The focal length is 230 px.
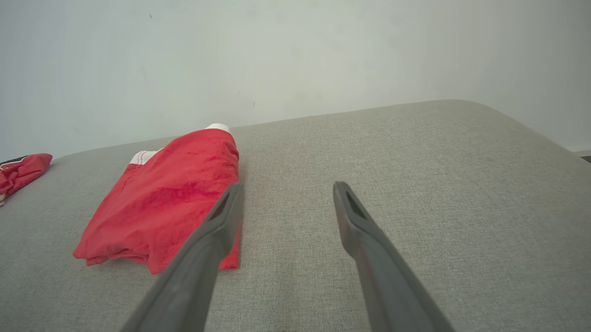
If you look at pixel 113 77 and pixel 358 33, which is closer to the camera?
pixel 358 33

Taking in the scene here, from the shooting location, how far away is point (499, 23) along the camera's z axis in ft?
1.56

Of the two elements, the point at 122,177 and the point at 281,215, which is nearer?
the point at 281,215

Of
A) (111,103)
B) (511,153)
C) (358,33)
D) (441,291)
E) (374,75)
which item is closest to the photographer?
(441,291)

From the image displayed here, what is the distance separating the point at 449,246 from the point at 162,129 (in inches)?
29.67

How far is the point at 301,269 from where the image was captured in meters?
0.19

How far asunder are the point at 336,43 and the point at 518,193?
47.4 centimetres

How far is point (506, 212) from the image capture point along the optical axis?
0.661 ft

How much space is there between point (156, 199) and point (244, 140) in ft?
0.67

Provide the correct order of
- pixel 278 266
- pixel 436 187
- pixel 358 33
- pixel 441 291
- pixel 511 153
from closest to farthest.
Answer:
pixel 441 291
pixel 278 266
pixel 436 187
pixel 511 153
pixel 358 33

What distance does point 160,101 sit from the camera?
623mm

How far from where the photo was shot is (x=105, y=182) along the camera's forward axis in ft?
1.15

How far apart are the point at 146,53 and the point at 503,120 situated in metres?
0.77

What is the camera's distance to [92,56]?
562mm

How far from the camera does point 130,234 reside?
19.1 cm

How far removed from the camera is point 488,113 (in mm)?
373

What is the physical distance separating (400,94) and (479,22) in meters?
0.21

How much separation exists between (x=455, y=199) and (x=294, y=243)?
0.17 metres

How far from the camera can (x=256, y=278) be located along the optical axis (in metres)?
0.19

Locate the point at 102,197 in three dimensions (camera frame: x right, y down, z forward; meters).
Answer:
(-0.282, 0.021, 0.317)

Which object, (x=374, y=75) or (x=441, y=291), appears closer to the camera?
(x=441, y=291)

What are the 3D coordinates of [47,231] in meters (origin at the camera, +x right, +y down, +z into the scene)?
(-0.331, 0.066, 0.281)

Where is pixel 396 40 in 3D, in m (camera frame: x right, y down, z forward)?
(0.232, -0.329, 0.512)
